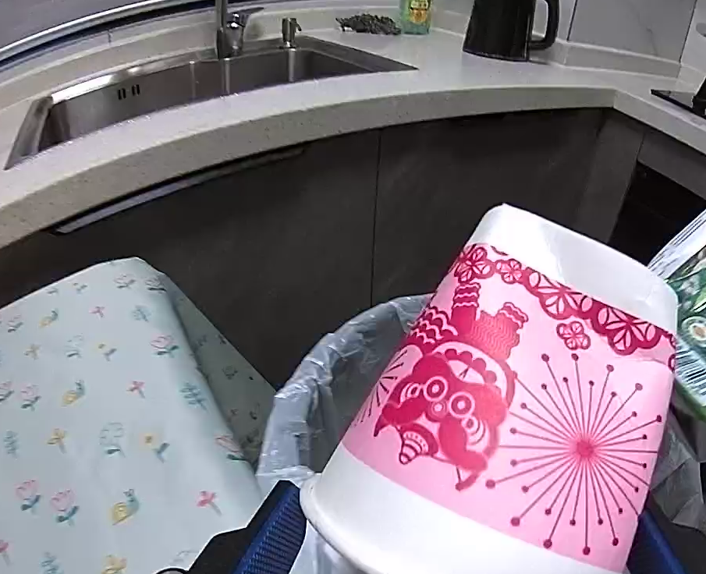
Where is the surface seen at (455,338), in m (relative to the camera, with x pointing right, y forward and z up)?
(0.021, 0.096, -0.010)

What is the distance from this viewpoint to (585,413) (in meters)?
0.086

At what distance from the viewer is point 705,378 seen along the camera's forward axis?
4.31 inches

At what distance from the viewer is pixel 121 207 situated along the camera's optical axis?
1.456 ft

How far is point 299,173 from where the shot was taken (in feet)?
1.828

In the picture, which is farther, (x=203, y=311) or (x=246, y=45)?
(x=246, y=45)

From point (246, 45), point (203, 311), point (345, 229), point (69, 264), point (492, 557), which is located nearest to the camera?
point (492, 557)

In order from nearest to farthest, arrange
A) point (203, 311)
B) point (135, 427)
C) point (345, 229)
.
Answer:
point (135, 427) → point (203, 311) → point (345, 229)

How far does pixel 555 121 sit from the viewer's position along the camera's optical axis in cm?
73.9

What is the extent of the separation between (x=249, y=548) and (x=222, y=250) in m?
0.500

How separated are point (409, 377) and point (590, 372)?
3.8 centimetres

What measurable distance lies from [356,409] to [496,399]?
0.834 ft

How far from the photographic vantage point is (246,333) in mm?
644

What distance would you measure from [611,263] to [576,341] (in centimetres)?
2.4

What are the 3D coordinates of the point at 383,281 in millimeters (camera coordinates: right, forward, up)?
(47, 740, 8)

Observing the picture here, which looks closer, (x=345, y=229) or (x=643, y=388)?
(x=643, y=388)

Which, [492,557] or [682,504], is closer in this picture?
[492,557]

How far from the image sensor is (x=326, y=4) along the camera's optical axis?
1.004 meters

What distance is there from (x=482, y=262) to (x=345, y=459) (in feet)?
0.173

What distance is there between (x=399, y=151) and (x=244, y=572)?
23.20 inches

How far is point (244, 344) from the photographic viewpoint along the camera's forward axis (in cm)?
65.2

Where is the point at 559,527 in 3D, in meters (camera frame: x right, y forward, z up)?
(0.037, 0.075, -0.044)

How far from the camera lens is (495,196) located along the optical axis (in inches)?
30.29
